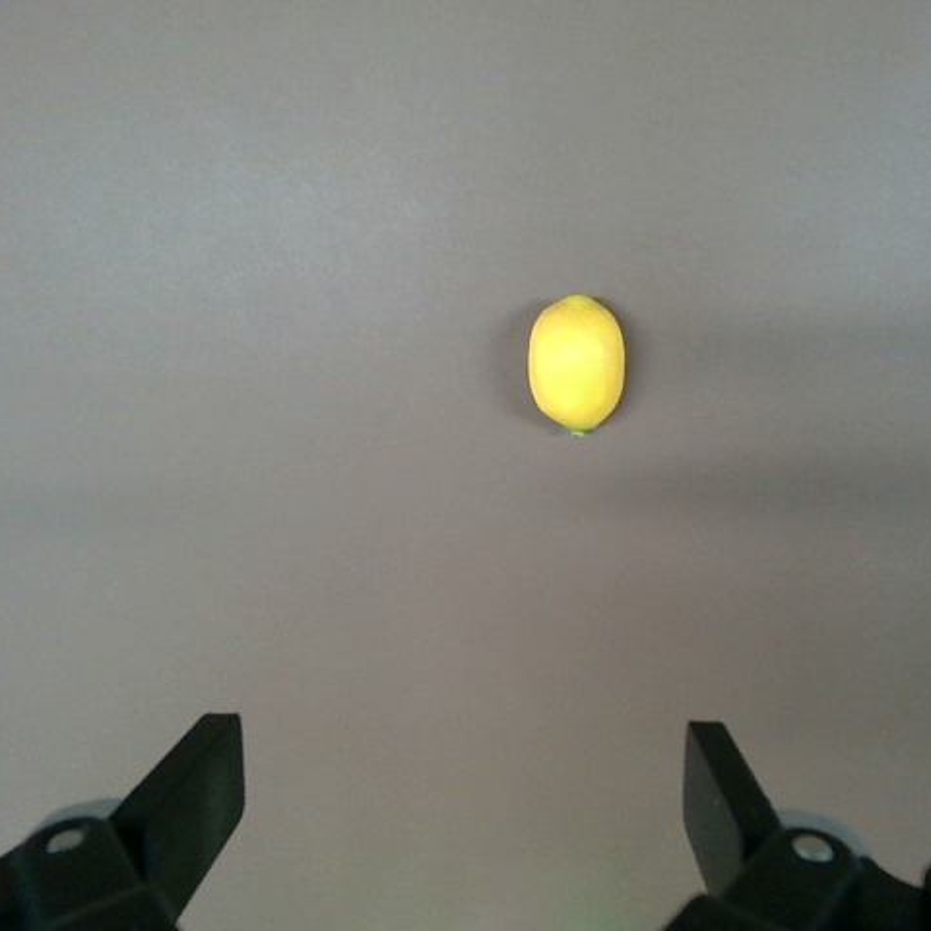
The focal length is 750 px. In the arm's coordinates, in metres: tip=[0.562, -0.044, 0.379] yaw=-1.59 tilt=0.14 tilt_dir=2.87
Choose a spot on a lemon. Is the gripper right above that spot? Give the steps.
Lemon: pixel (577, 353)
Where the gripper would land: (515, 444)
Gap right in the image ≈ 0.041 m
Gap up in the image ≈ 0.068 m
Image right, in the arm's axes = (cos(yaw), sin(yaw)) = (cos(-1.59), sin(-1.59)) = (-0.019, -1.000)
Image up, in the arm's axes = (-sin(yaw), cos(yaw)) = (1.000, -0.019)
Move = gap right * image right + gap up * image up = 0.041 * (-0.019, -1.000) + 0.068 * (1.000, -0.019) = (0.067, -0.042) m
Goal = tip + move = (0.562, -0.044) + (0.067, -0.042) = (0.629, -0.086) m
Length of the move = sqrt(0.067^2 + (-0.042)^2) = 0.079 m
Lined up (within 0.02 m)? 0.079 >= 0.02, so no
